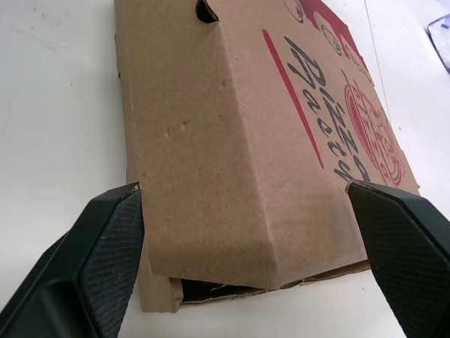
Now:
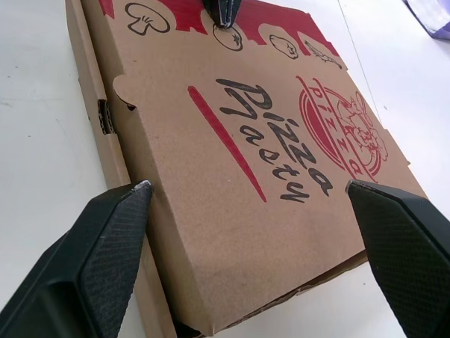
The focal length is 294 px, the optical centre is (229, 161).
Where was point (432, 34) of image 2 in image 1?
[448, 69]
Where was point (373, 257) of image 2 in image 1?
on the gripper
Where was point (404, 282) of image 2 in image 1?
on the gripper
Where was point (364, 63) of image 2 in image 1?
[386, 83]
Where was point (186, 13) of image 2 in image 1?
out of view
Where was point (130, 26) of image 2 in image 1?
out of view
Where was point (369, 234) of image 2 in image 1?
on the gripper
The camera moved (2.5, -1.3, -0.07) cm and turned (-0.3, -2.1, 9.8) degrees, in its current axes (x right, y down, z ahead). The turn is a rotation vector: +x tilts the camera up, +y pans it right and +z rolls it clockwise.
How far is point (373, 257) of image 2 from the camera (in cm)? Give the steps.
In image 1: it moves with the camera, so can't triangulate
Depth by eye ≈ 8.7 cm
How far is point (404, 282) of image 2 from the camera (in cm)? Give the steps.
In image 1: it moves with the camera, so can't triangulate
Depth by eye ≈ 7.2 cm
